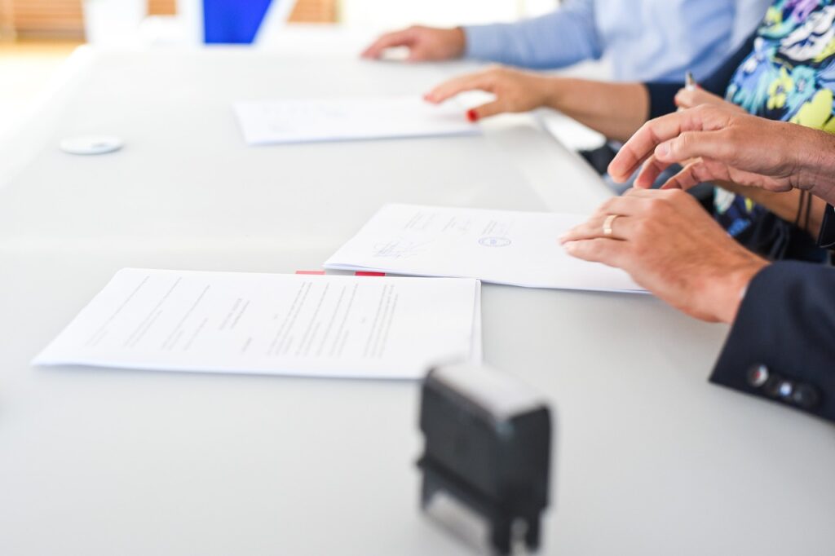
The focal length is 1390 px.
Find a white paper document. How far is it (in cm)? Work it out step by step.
Location: (274, 325)
Edge pixels: (33, 362), (478, 322)
Span in pixels = sqrt((478 - 33)^2 + (362 - 322)^2) = 447 px
Physical span: about 29.0 cm
Depth = focal length * physical span / span in pixels = 1390 * 29.0 / 447 = 90.2 cm
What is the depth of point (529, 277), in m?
0.987
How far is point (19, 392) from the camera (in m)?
0.856
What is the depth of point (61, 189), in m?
1.145
